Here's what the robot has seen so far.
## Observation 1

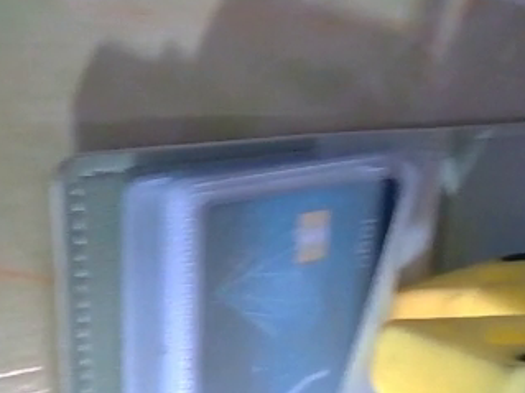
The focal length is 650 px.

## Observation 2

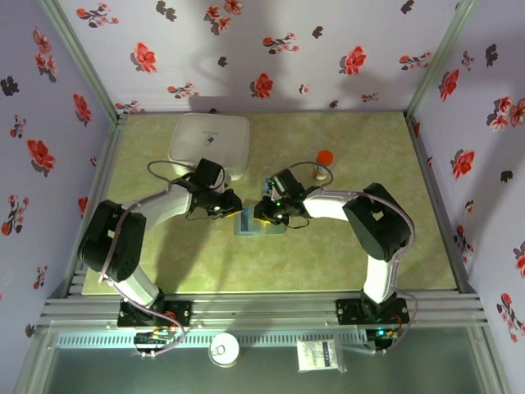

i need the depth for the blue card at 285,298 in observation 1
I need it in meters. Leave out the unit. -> 0.136
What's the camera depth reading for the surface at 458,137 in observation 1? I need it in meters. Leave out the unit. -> 0.168
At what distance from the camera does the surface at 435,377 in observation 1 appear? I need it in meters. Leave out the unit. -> 0.129
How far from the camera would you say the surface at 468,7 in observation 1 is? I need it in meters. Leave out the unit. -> 0.163
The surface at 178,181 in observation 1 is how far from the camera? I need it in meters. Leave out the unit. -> 0.116
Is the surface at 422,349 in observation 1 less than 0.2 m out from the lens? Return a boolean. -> true
